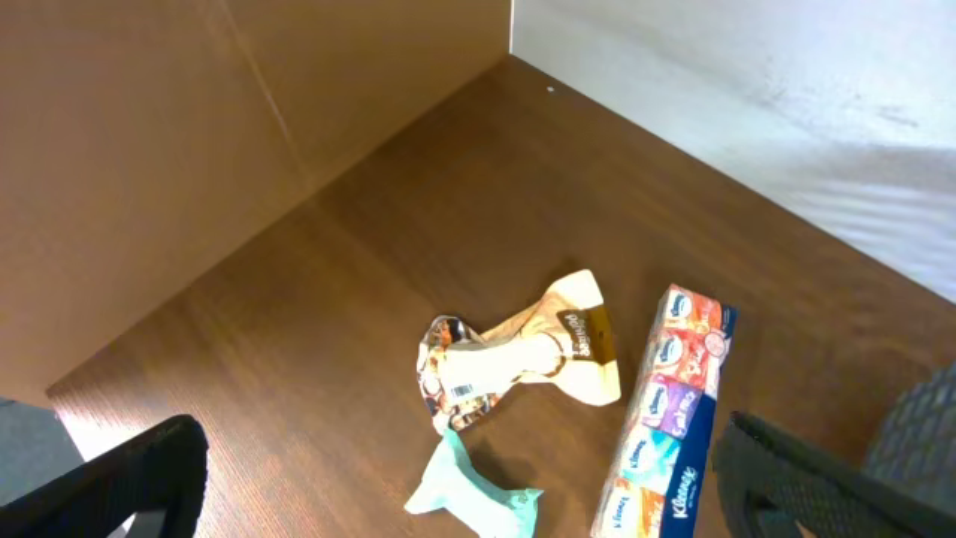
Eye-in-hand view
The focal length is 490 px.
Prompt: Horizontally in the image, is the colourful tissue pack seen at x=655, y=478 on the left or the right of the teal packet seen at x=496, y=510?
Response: Right.

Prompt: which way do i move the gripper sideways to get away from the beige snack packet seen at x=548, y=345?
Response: Left.

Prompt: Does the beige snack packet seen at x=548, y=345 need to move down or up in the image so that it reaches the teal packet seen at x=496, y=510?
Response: Down.

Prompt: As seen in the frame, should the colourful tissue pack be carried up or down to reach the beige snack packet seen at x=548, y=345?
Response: Up.

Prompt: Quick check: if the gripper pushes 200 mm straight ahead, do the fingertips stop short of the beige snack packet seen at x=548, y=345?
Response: Yes.

